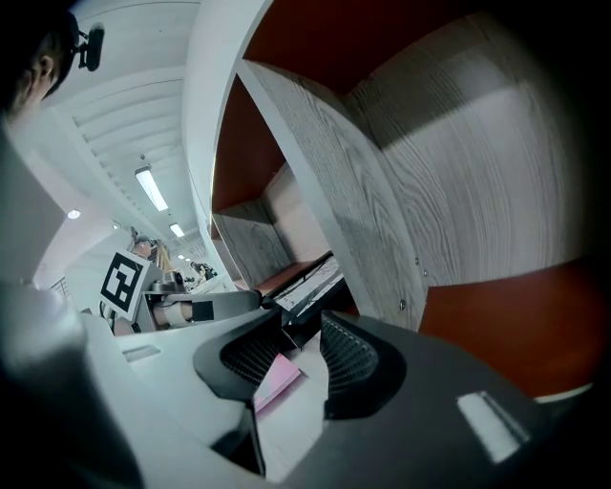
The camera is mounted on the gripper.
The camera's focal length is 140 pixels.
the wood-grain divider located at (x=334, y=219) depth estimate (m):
0.064
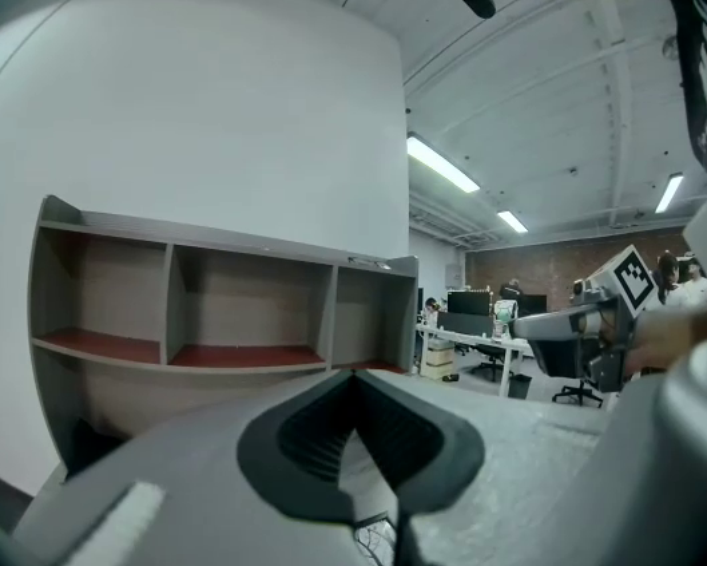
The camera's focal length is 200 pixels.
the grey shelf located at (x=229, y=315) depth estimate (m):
0.418
